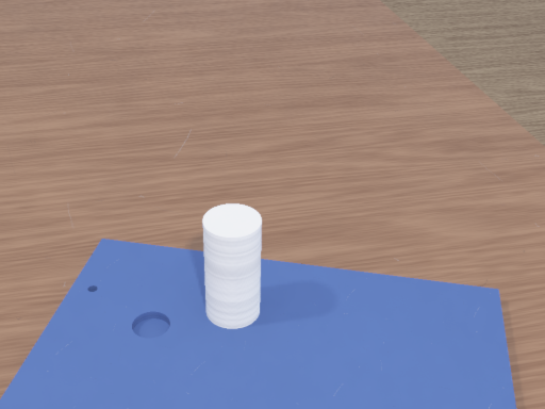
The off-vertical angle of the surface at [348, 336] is 90°.
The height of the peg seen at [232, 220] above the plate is 2.1 inches.
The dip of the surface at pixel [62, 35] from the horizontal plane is 0°.
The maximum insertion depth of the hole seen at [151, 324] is 0.2 inches.
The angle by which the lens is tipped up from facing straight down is 56°.
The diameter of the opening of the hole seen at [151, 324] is 0.7 inches.
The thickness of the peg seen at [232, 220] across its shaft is 1.0 inches.
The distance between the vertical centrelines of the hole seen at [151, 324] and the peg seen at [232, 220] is 1.6 inches.
